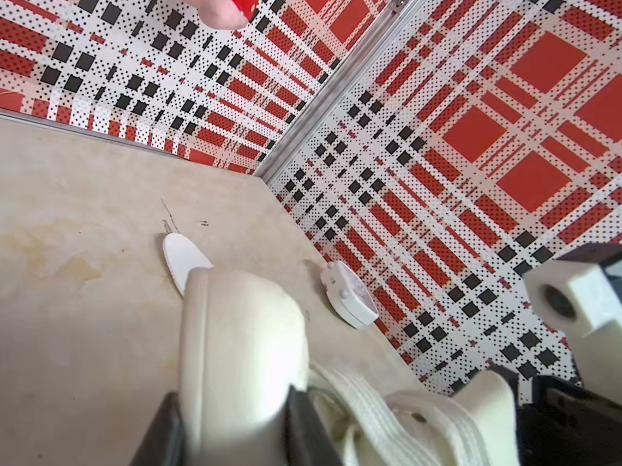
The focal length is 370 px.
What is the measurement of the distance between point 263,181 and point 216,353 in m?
0.777

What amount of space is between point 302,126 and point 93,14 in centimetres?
49.4

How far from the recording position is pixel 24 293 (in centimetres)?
23.8

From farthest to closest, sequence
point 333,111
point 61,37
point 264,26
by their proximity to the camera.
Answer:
point 333,111
point 264,26
point 61,37

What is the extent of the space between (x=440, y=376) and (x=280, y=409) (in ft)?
2.325

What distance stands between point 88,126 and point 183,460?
20.44 inches

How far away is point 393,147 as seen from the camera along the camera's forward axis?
759mm

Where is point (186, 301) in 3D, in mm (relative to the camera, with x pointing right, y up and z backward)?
(-34, -17, -95)

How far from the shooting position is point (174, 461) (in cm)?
6.8

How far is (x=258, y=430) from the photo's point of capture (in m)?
0.082

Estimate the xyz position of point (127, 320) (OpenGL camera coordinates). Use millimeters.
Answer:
(-158, -72, -297)

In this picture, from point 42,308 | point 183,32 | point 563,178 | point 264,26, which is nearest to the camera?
point 42,308

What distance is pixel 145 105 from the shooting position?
521 millimetres

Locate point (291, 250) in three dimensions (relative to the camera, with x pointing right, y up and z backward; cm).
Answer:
(-4.0, -2.8, -65.5)

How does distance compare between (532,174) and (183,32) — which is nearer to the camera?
(183,32)

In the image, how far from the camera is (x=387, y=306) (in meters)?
0.765

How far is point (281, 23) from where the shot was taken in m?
0.579

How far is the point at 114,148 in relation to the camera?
45.1 cm

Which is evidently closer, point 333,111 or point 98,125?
point 98,125

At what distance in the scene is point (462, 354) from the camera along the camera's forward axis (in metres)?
0.716

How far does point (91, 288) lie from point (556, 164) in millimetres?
688

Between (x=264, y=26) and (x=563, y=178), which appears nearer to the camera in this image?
(x=264, y=26)

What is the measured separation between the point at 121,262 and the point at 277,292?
28.4 centimetres
